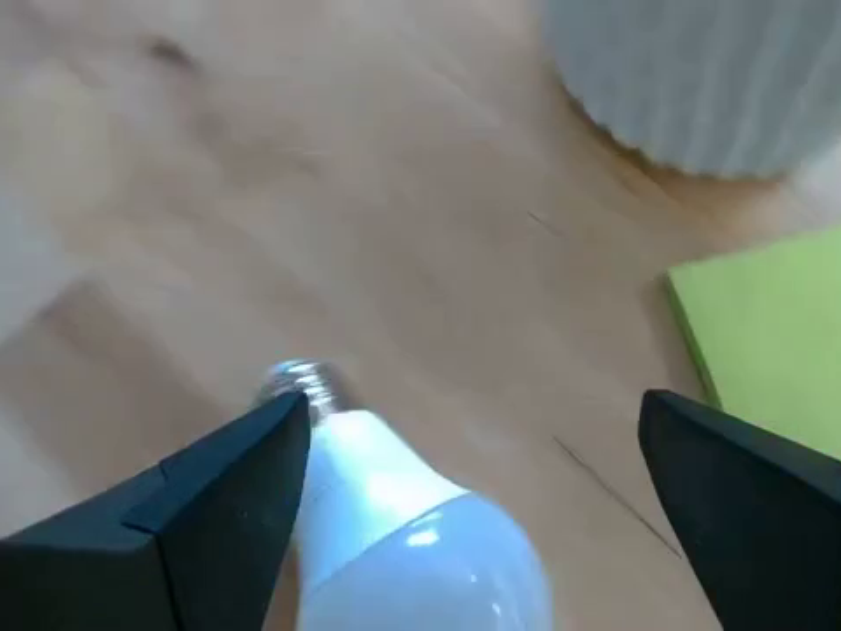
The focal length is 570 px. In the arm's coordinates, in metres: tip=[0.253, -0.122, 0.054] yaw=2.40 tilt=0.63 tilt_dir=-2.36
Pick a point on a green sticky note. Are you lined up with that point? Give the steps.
Green sticky note: pixel (819, 333)
Where the gripper would land if it went straight down: (453, 435)
Error right in the picture ≈ 0.120 m
Error up in the picture ≈ 0.032 m
Picture right, in the arm's axes = (cos(yaw), sin(yaw)) = (cos(2.40), sin(2.40)) = (-0.737, 0.675)
Picture up, in the arm's axes = (-sin(yaw), cos(yaw)) = (-0.675, -0.737)
Move = error right × picture right + error up × picture up = 0.120 × (-0.737, 0.675) + 0.032 × (-0.675, -0.737) = (-0.110, 0.057) m
Goal = tip + move = (0.253, -0.122) + (-0.110, 0.057) = (0.143, -0.065) m
Distance to move = √((-0.110)² + 0.057²) = 0.124 m
Lined up (within 0.02 m)? 0.124 ≥ 0.02, so no
